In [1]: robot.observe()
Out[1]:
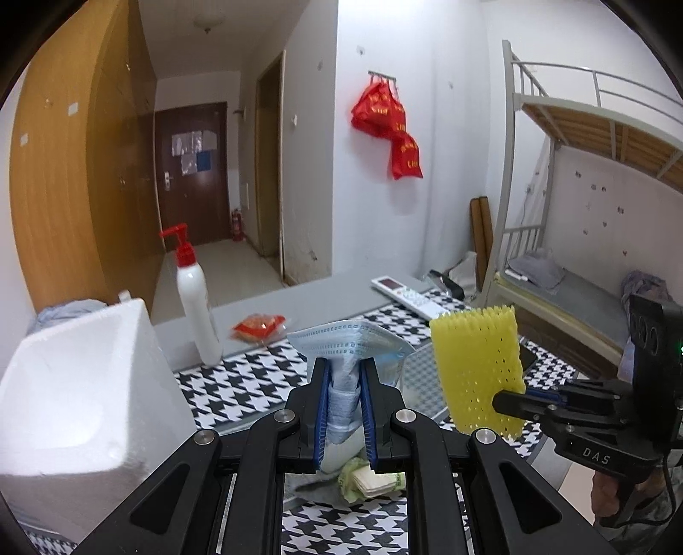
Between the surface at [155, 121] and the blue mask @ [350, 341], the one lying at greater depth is the surface at [155, 121].
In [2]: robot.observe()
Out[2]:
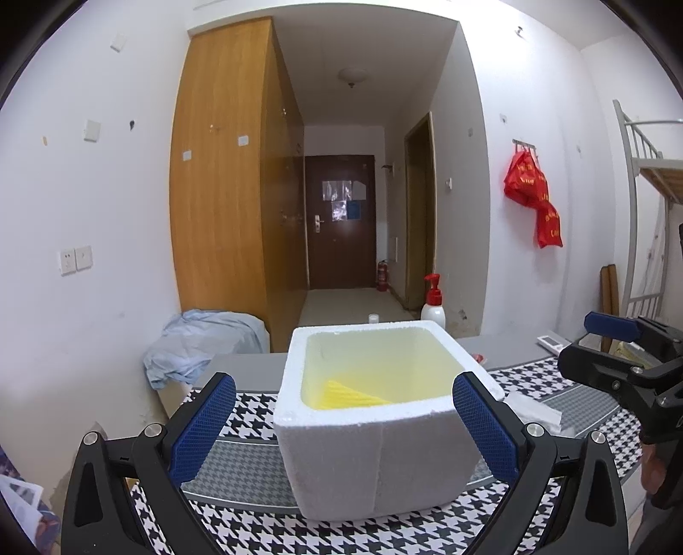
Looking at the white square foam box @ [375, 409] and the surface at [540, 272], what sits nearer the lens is the white square foam box @ [375, 409].
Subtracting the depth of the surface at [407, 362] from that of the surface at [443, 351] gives -3 inches.
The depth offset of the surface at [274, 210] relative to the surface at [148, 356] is 27 inches.
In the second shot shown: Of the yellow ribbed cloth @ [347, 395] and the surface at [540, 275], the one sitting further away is the surface at [540, 275].
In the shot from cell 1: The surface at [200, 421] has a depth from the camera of 10 inches.
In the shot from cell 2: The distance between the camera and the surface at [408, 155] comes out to 99 inches.
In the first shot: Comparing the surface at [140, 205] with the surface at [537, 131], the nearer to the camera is the surface at [537, 131].
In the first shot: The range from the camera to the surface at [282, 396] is 12 inches.
